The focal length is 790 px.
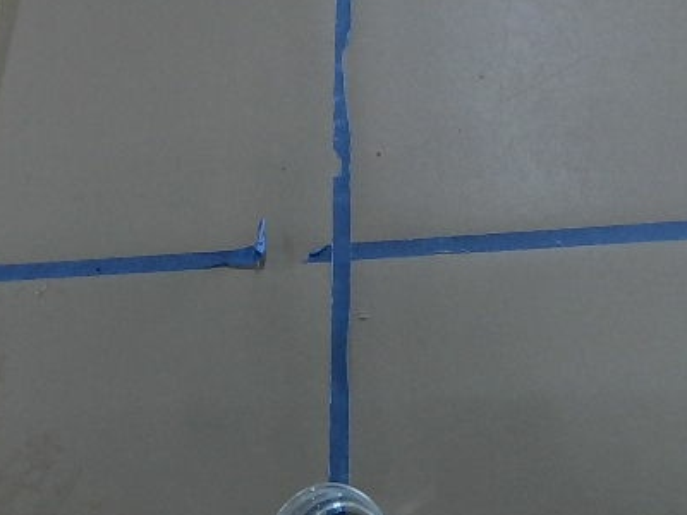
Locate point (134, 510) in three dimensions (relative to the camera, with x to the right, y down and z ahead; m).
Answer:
(-0.102, 0.124, 0.394)

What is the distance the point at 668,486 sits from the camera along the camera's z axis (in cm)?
35.7

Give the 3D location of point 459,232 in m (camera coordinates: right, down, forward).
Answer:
(0.061, -0.013, 0.417)

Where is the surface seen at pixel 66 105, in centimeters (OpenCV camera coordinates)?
(-16.9, -9.3, 48.9)

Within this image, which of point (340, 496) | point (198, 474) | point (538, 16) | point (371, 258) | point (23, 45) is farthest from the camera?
point (23, 45)

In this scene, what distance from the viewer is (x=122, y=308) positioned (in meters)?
0.434

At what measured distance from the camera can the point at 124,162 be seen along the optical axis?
467 millimetres

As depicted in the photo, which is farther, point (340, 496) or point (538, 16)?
point (538, 16)

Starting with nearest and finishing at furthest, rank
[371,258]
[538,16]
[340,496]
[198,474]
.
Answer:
[340,496]
[198,474]
[371,258]
[538,16]

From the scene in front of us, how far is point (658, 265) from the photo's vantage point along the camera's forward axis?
393 mm

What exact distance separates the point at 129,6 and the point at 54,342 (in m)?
0.221

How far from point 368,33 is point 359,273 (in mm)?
152

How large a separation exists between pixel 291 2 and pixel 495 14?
125mm

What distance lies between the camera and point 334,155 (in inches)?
17.55

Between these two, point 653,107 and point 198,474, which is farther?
point 653,107

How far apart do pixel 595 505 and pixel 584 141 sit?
0.187 m

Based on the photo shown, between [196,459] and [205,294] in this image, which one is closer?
[196,459]

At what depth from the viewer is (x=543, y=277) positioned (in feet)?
1.315

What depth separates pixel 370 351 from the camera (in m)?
0.402

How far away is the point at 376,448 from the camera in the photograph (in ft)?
1.261

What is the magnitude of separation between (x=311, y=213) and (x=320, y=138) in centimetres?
4.7

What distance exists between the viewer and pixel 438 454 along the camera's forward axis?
0.379 metres

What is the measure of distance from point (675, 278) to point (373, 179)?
16.4 centimetres
